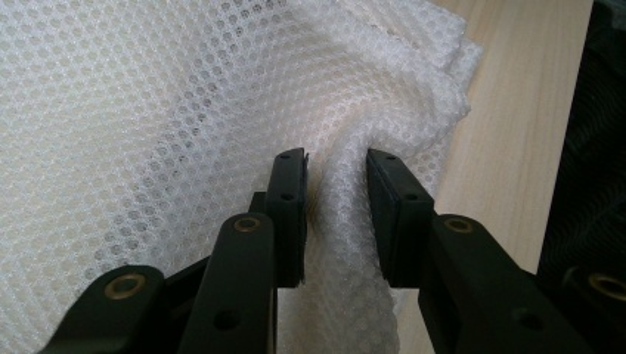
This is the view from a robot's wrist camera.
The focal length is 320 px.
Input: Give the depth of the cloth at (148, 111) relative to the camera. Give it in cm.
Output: Somewhere near 10.6 cm.
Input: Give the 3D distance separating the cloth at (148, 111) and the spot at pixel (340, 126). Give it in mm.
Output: Around 64 mm.
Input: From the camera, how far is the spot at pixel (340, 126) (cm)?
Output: Estimated at 10.2 cm.
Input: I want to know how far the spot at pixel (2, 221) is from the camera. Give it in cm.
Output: 10.8 cm or so.
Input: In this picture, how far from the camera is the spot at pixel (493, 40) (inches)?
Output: It's roughly 5.4 in from the lens.
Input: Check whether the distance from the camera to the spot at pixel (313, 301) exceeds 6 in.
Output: no
